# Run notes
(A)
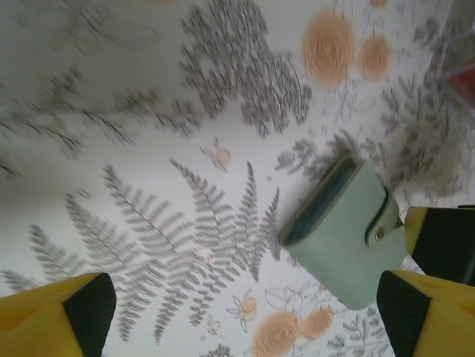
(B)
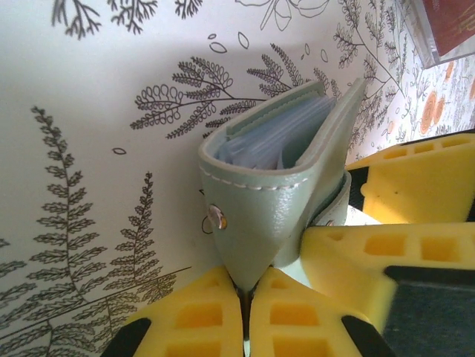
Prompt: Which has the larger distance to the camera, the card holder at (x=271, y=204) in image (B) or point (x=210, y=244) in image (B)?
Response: point (x=210, y=244) in image (B)

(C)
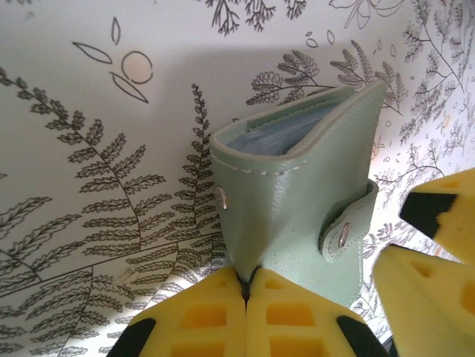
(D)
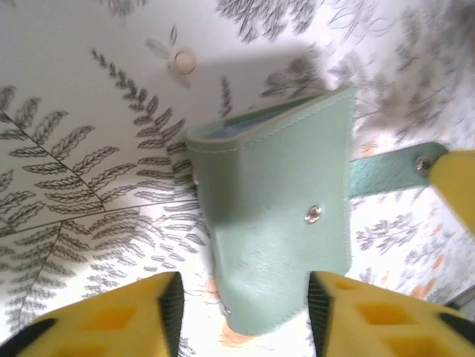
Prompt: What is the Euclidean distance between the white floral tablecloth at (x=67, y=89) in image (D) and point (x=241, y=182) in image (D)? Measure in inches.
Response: 2.3

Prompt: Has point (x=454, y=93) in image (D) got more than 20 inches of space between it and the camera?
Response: no

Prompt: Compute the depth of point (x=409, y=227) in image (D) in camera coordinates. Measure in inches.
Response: 10.0

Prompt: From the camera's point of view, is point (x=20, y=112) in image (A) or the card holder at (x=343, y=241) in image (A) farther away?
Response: card holder at (x=343, y=241) in image (A)

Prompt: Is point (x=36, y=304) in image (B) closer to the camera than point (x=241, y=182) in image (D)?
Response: yes

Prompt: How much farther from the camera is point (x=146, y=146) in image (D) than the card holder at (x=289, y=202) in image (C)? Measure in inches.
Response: 0.9

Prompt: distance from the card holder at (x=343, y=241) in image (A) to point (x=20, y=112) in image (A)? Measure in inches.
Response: 7.0

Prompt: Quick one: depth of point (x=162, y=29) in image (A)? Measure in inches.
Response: 4.9

